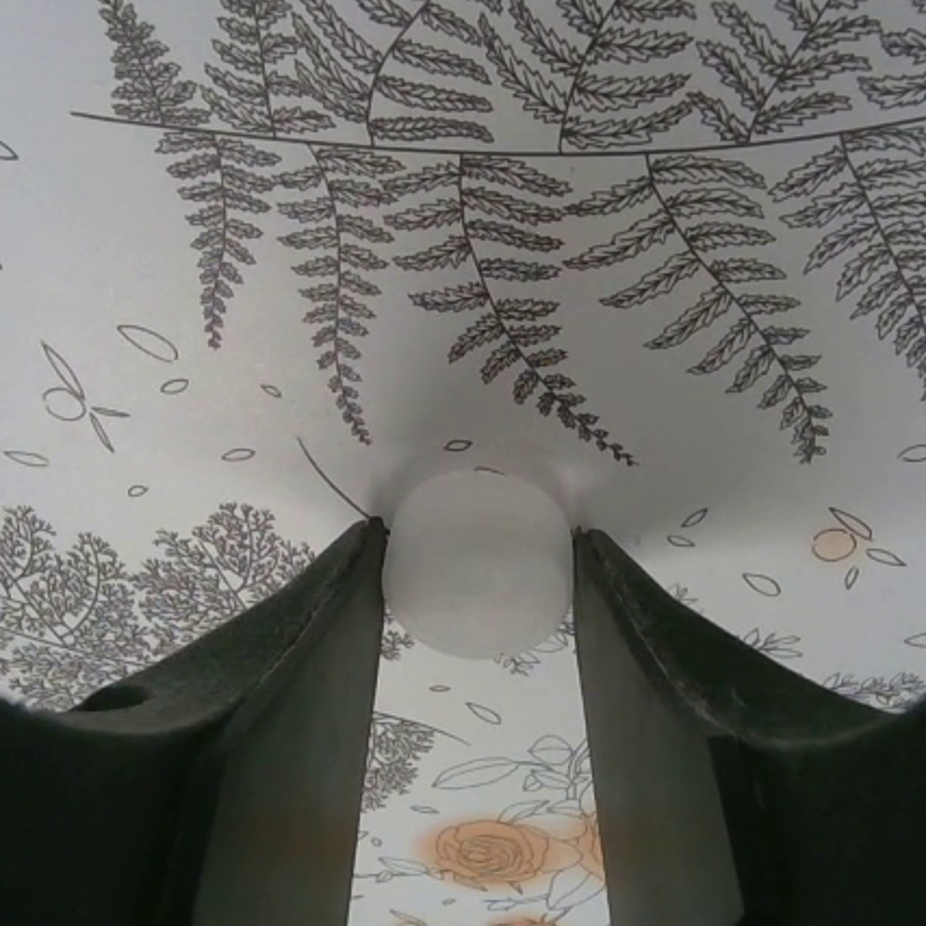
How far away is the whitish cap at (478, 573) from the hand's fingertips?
1.0 cm
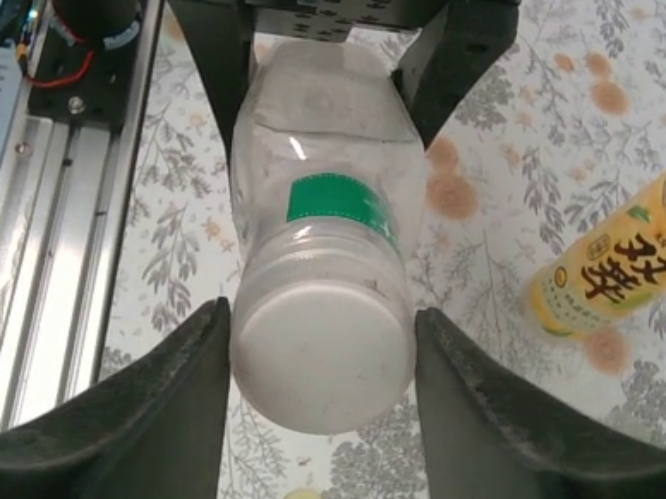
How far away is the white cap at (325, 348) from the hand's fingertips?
1.3 cm
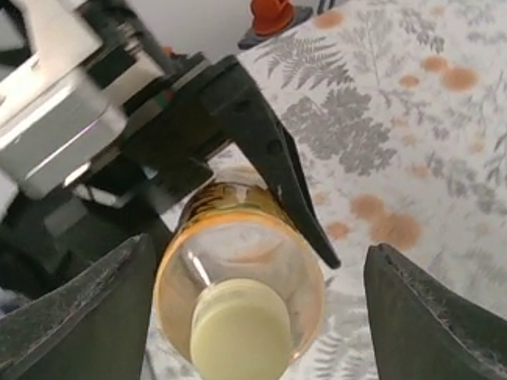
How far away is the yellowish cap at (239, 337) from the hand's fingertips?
3.8 cm
